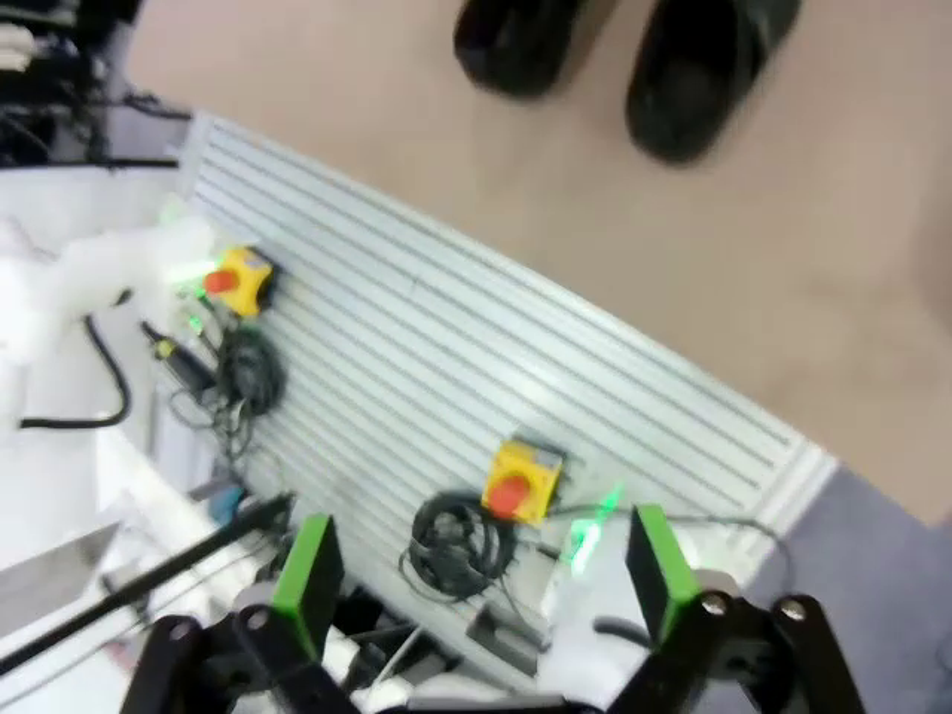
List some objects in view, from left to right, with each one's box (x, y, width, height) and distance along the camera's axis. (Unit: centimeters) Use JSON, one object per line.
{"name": "coiled black cable", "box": [19, 315, 113, 115], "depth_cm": 73.4}
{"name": "coiled black cable", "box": [217, 326, 69, 90], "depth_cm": 79.7}
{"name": "coiled black cable", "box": [399, 492, 119, 112], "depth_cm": 69.7}
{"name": "black shoe", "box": [626, 0, 174, 164], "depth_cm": 29.1}

